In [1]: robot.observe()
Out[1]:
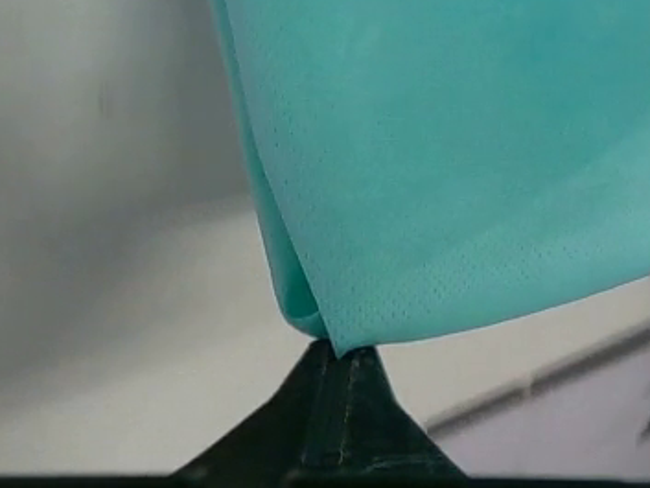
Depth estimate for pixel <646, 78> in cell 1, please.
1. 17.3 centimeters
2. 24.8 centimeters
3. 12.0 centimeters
1

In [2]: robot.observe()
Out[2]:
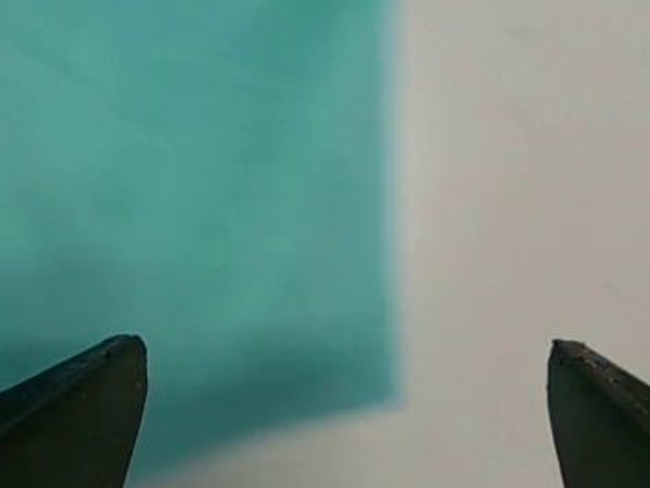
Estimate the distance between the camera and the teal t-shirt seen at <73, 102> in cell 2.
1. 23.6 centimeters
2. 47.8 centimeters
1

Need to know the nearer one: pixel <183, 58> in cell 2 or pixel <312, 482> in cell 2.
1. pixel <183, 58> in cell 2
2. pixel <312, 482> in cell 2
1

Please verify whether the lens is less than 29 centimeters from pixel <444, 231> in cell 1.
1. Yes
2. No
1

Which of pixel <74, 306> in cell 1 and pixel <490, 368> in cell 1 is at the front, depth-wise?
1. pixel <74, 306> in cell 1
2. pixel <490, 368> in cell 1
1

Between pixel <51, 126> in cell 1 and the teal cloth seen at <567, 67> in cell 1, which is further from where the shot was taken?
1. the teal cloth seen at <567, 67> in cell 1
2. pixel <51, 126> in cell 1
2

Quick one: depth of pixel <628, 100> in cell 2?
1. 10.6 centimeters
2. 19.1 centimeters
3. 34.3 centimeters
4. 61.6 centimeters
3

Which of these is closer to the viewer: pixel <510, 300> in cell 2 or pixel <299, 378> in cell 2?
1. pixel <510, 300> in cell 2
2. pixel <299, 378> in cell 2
2

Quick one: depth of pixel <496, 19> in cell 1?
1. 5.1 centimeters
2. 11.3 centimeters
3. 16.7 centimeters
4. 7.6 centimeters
3

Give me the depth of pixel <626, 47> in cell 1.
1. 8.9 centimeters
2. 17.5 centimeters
2

